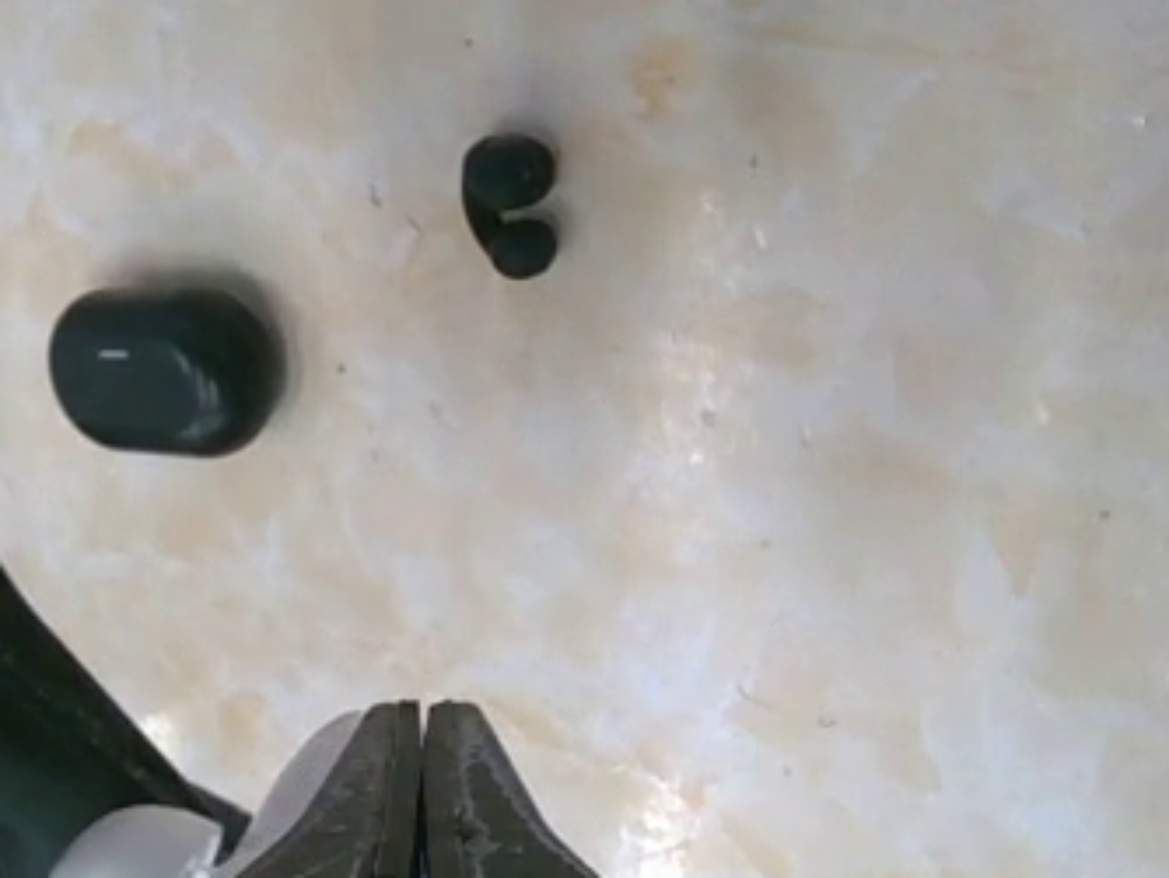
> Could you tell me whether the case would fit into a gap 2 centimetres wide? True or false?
False
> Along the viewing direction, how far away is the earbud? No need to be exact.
Approximately 28 centimetres
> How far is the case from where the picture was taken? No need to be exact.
Approximately 34 centimetres
